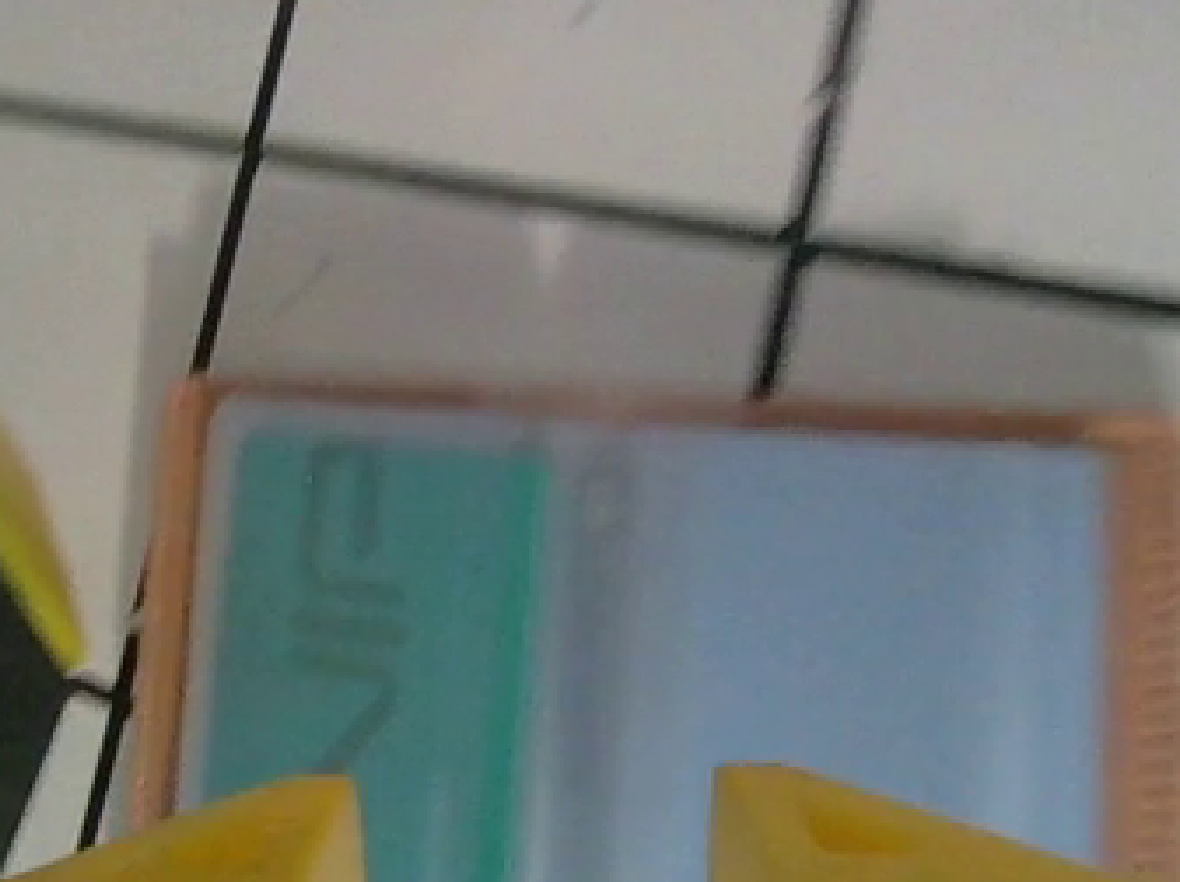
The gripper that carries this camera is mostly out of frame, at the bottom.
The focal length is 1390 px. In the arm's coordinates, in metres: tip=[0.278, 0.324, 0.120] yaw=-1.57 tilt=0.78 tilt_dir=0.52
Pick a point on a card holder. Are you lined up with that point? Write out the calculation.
Card holder: pixel (852, 635)
Where the gripper would land if it went straight down: (867, 722)
Error right in the image: about -0.001 m
Error up in the image: about 0.011 m
Image right, in the arm's axes = (cos(yaw), sin(yaw)) = (cos(-1.57), sin(-1.57)) = (0.001, -1.000)
Image up, in the arm's axes = (-sin(yaw), cos(yaw)) = (1.000, 0.001)
Move = error right * image right + error up * image up = -0.001 * (0.001, -1.000) + 0.011 * (1.000, 0.001) = (0.011, 0.001) m
Target = tip + move = (0.278, 0.324) + (0.011, 0.001) = (0.289, 0.325) m
Length of the move = sqrt(0.011^2 + 0.001^2) = 0.011 m
Lined up (within 0.02 m)? 0.011 < 0.02, so yes
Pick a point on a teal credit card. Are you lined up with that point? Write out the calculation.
Teal credit card: pixel (362, 652)
Where the gripper would land if it went straight down: (867, 722)
Error right in the image: about -0.073 m
Error up in the image: about 0.009 m
Image right, in the arm's axes = (cos(yaw), sin(yaw)) = (cos(-1.57), sin(-1.57)) = (0.001, -1.000)
Image up, in the arm's axes = (-sin(yaw), cos(yaw)) = (1.000, 0.001)
Move = error right * image right + error up * image up = -0.073 * (0.001, -1.000) + 0.009 * (1.000, 0.001) = (0.009, 0.073) m
Target = tip + move = (0.278, 0.324) + (0.009, 0.073) = (0.287, 0.397) m
Length of the move = sqrt(0.009^2 + 0.073^2) = 0.074 m
Lined up (within 0.02 m)? 0.074 >= 0.02, so no
